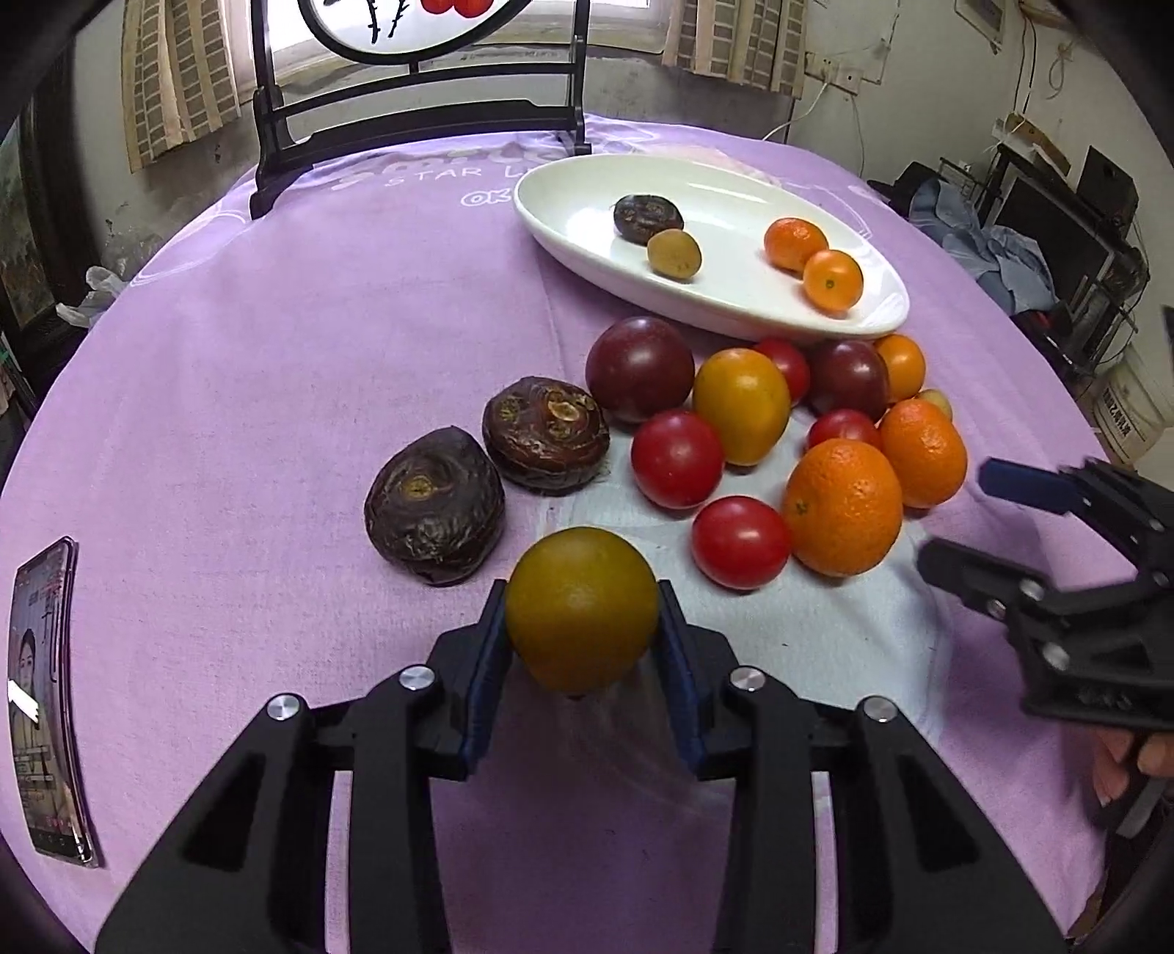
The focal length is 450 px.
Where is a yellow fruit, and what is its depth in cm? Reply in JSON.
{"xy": [580, 594], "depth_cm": 9.5}
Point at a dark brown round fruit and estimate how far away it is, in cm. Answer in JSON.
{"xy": [642, 362], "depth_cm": 14.7}
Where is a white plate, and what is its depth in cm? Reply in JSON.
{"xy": [564, 200], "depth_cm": 25.8}
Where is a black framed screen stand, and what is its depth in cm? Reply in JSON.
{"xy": [283, 157], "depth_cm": 32.1}
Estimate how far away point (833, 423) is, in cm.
15.0
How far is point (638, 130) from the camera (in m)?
0.44
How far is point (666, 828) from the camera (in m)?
0.09
